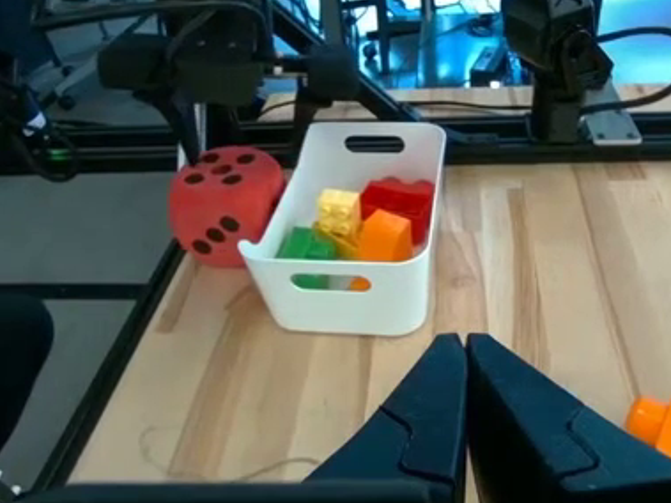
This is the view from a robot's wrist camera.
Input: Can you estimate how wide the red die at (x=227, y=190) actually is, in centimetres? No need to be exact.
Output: 8 cm
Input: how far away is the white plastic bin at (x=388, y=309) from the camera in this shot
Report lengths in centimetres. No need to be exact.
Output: 42 cm
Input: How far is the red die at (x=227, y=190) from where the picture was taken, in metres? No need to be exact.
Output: 0.46 m
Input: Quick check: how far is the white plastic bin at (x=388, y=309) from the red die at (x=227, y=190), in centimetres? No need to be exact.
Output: 17 cm
